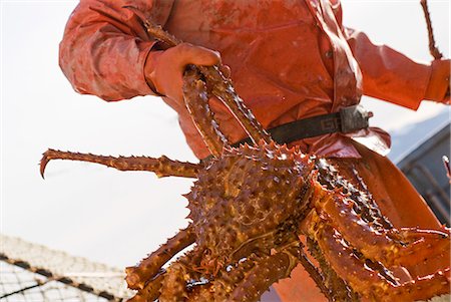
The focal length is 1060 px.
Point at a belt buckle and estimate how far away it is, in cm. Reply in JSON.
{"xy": [354, 118], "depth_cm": 232.1}
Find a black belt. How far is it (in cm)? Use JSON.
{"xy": [320, 125], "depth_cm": 227.9}
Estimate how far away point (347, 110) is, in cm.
231.3
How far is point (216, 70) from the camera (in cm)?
189.2
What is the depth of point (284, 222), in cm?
163.1
